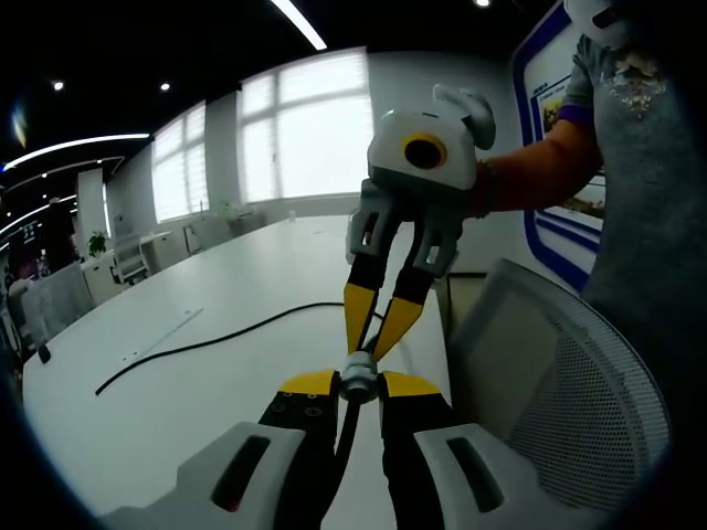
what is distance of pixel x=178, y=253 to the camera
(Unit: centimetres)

Estimated at 287.4 cm.

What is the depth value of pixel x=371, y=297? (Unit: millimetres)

153 mm or so.

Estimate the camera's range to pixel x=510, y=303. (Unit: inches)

Around 10.5 in.

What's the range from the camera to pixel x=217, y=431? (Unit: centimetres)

Somewhere near 20.7 cm.

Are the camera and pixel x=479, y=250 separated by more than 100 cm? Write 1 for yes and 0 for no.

1

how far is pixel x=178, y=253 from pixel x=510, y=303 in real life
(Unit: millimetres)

They're about 3986 mm apart.

